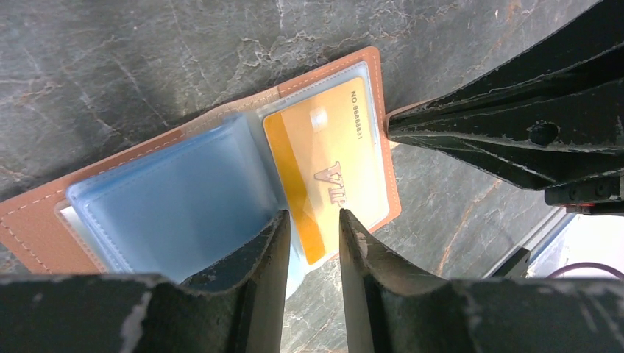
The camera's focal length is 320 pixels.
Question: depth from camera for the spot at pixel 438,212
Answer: 250 mm

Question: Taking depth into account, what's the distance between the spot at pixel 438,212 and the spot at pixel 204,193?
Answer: 190 mm

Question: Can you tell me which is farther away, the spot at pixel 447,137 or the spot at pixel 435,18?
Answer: the spot at pixel 435,18

